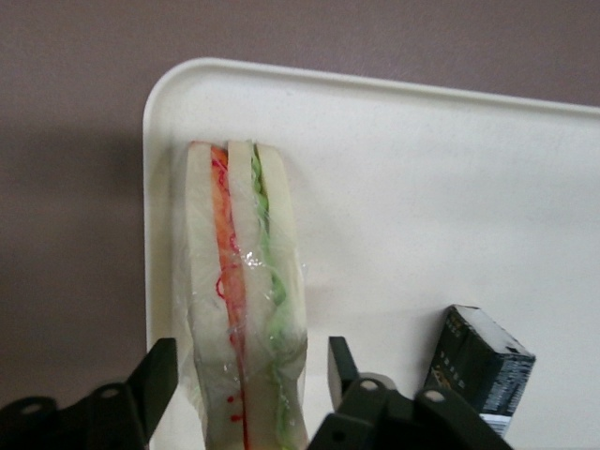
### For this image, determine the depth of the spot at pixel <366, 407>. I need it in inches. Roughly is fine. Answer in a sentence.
Seen from the camera, the spot at pixel <366, 407> lies at a depth of 4 in.

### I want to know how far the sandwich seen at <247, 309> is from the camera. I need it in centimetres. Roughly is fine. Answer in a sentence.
The sandwich seen at <247, 309> is at a depth of 14 cm.

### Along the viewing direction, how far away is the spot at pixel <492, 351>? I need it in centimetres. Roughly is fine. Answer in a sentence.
The spot at pixel <492, 351> sits 19 cm from the camera.

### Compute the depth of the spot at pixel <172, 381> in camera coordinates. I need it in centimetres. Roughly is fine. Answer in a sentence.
In camera coordinates, the spot at pixel <172, 381> has a depth of 15 cm.

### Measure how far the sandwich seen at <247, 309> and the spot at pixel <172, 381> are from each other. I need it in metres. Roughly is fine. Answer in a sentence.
distance from the sandwich seen at <247, 309> to the spot at pixel <172, 381> is roughly 0.04 m

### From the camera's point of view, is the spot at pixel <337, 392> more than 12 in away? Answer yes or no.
No

